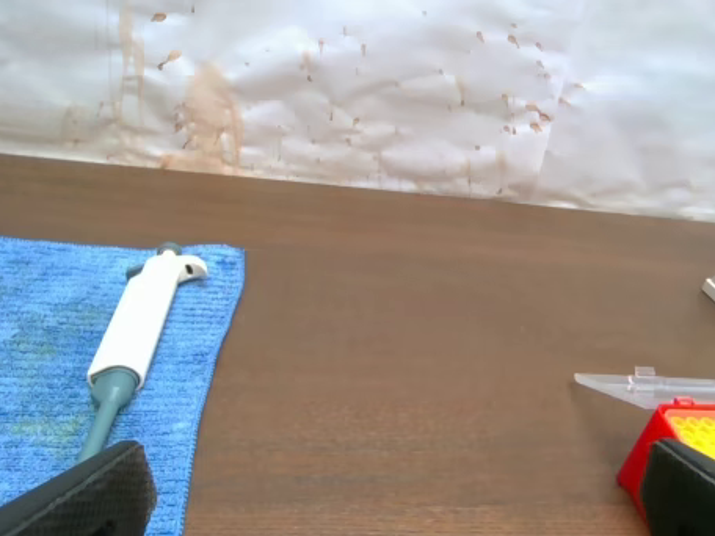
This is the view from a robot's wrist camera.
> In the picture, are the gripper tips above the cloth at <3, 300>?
No.
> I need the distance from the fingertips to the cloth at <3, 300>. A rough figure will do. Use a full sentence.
The gap from the gripper tips to the cloth at <3, 300> is around 15 in.
